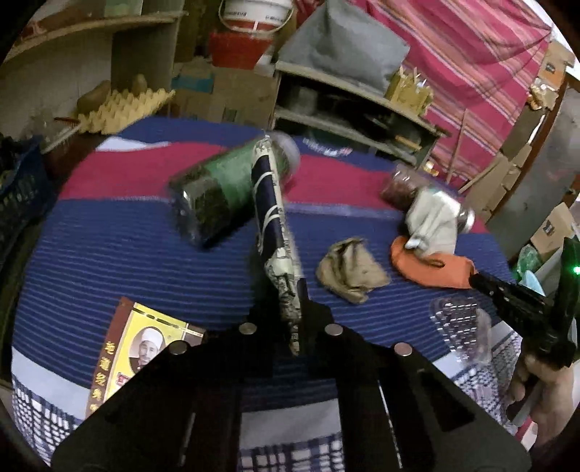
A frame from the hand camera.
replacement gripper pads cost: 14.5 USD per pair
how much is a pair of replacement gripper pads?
14.5 USD
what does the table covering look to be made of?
woven fabric
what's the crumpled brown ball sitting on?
the striped cloth
please estimate depth for the long crumpled wrapper @ 278,233
I'd say 3.8 inches.
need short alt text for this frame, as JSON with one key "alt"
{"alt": "Wrist camera view of a gripper over a striped table covered with assorted items, with cluttered shelves behind"}
distance the point @ 224,189 and the yellow printed box @ 144,348
About 4.7 inches apart.
What is the Euclidean distance between the spot at pixel 386,325 and the crumpled brown paper @ 349,269?
2.6 inches or so.
